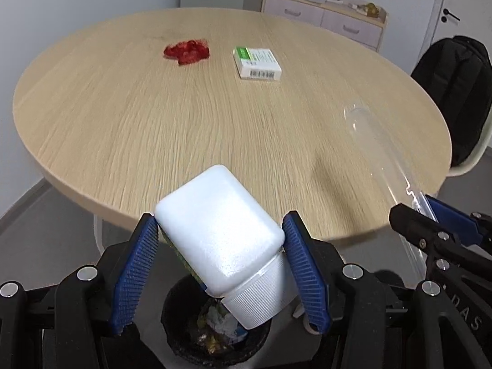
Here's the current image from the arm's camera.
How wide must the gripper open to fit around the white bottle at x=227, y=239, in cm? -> 3.8
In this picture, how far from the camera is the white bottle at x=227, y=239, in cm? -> 10.7
